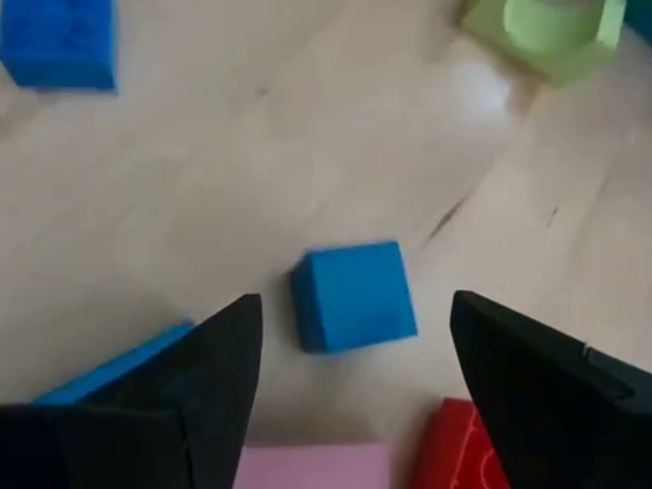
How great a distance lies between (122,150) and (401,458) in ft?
0.467

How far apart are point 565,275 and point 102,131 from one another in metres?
0.189

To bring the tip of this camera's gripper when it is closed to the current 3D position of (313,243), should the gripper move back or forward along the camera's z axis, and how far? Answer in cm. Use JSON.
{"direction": "forward", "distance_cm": 5.1}

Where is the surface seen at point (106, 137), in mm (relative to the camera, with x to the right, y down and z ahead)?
(-76, -37, 150)

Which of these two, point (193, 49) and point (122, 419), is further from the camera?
point (193, 49)

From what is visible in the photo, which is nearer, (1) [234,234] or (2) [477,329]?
(2) [477,329]

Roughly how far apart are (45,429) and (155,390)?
0.027 metres

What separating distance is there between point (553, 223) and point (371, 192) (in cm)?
8.3

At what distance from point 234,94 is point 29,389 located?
4.73 inches

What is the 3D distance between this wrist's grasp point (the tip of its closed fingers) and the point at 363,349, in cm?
5.0

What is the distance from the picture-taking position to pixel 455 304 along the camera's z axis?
4.07 inches

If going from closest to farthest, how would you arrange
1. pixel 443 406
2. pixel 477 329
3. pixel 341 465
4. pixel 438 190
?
pixel 477 329
pixel 341 465
pixel 443 406
pixel 438 190

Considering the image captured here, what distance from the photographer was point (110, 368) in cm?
12.0

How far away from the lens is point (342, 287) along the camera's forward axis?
12.9 centimetres

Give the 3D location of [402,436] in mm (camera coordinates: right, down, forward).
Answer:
(26, 66, 151)

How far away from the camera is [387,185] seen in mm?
175

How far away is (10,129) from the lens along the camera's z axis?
0.142 meters

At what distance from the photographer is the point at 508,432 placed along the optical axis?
82 mm

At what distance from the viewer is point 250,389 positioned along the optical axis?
94 mm

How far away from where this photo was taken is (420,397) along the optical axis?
0.514 feet

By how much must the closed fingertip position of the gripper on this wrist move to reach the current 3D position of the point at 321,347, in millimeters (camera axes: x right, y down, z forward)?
(-8, 11, 19)

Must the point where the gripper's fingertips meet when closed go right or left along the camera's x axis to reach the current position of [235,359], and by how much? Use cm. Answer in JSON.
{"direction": "left", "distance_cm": 2.3}

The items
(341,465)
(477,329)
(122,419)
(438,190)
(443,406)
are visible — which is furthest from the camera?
(438,190)

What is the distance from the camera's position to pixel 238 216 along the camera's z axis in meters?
0.156

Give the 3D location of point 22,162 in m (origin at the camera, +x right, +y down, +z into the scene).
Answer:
(-0.100, -0.027, 0.141)

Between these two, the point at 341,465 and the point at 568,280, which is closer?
the point at 341,465

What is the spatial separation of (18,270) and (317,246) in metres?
0.097
